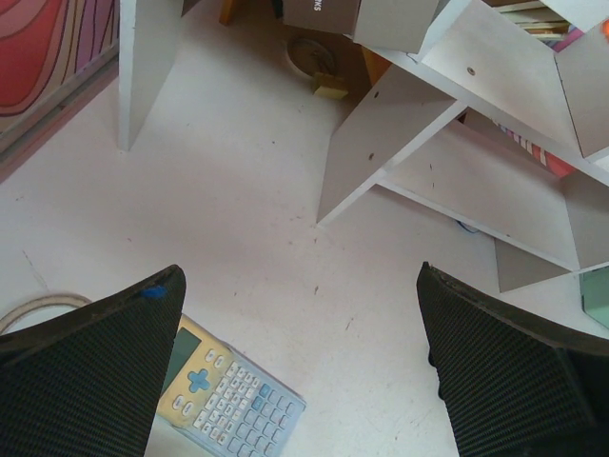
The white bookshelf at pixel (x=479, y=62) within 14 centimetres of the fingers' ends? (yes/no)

no

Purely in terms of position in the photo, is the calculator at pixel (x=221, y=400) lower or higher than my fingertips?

lower

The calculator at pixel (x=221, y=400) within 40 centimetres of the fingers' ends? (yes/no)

yes

